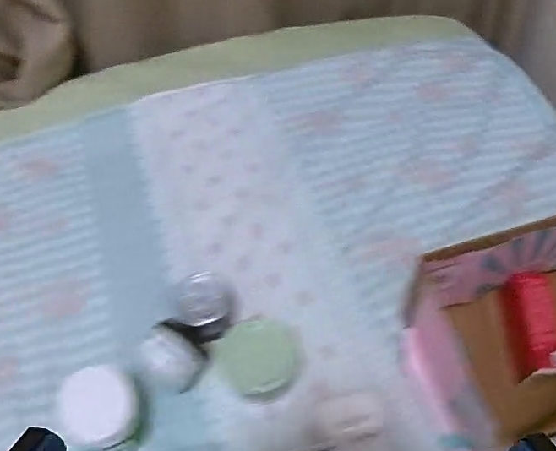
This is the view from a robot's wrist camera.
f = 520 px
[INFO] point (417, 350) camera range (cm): 43.9
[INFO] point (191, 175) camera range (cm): 59.3
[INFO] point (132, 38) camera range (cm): 76.7
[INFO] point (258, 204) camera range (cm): 56.7
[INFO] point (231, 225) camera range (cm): 55.0
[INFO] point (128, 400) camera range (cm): 38.8
